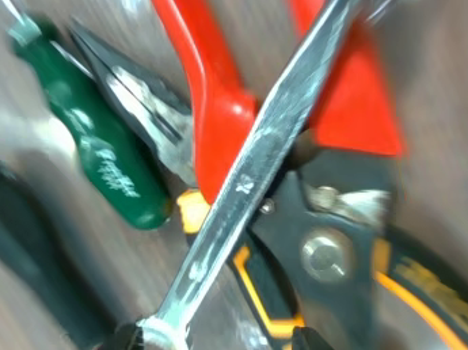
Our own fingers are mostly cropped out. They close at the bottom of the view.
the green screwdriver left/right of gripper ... left
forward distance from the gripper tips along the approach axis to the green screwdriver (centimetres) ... 4
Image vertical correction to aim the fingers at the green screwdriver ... up
